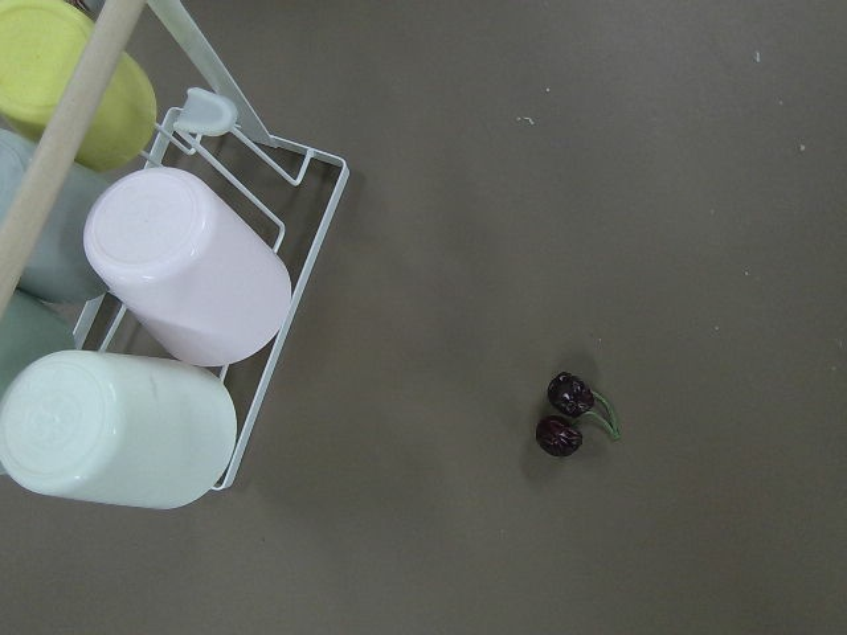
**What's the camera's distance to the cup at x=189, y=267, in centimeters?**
Its depth is about 24.9cm.

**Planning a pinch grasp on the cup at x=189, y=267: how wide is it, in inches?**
2.4in wide.

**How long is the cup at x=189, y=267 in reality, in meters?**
Estimated 0.099m.

